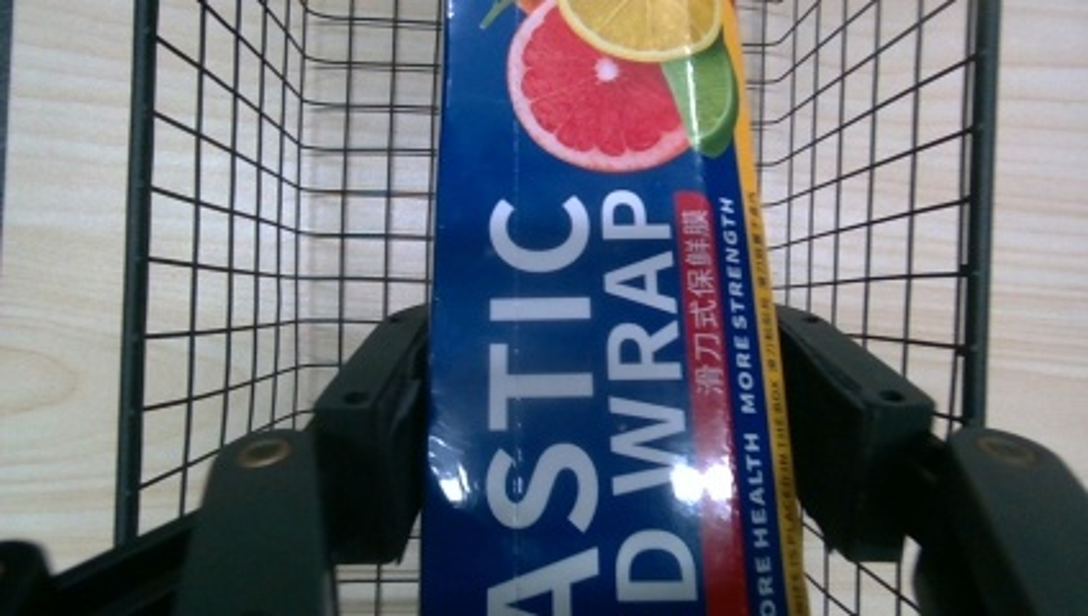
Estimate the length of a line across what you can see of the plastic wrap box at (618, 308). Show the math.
Physical size ≈ 4.3 cm
Endpoints: (432, 308), (776, 308)
Size in pixels = 776 - 432 = 344 px
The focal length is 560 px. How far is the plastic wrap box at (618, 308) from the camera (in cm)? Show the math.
Depth = focal length · physical size / size in pixels = 560 · 4.3 / 344 = 7.0 cm
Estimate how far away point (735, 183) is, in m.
0.07
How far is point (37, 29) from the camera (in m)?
0.16
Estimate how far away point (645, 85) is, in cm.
7.4
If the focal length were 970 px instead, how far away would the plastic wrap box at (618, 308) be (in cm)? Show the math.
Depth = focal length · physical size / size in pixels = 970 · 4.3 / 344 = 12.1 cm
